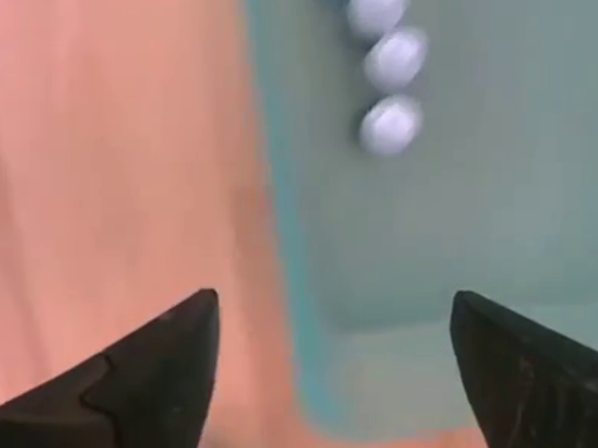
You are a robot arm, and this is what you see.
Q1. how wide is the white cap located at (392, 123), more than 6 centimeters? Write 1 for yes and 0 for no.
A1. 0

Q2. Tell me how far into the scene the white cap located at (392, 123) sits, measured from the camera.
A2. It's 17 centimeters away.

